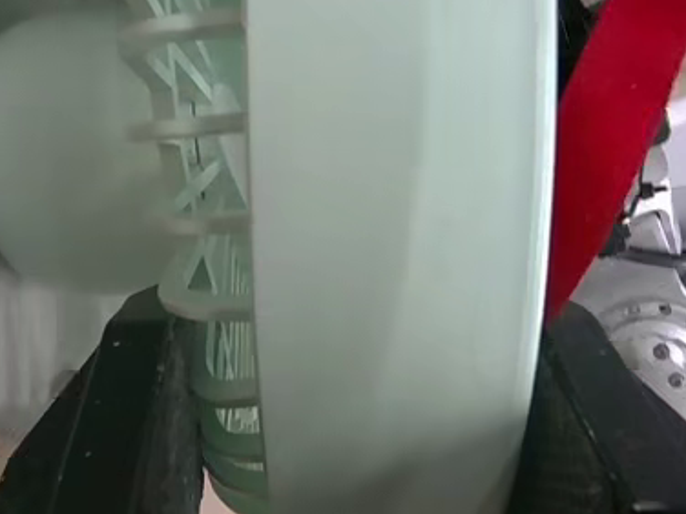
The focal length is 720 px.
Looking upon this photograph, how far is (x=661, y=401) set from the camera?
6.5cm

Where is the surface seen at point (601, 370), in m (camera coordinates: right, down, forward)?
(0.023, 0.010, 0.067)

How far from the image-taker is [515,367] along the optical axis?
63 mm

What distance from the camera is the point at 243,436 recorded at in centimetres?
7.3

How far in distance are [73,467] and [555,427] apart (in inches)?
1.64

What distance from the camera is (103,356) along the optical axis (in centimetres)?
6.8

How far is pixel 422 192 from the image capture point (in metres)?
0.059

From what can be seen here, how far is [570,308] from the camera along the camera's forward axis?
7.6 centimetres

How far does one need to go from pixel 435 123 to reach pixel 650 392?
3.1 cm

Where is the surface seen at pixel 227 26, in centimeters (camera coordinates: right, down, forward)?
(-1.0, -2.0, 6.2)

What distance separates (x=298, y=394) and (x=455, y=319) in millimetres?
15

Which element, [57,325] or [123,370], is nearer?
[123,370]

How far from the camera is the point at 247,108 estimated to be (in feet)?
0.194

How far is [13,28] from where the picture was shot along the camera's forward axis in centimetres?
12.6

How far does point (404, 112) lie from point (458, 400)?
2.5cm

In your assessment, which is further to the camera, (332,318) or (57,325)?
(57,325)

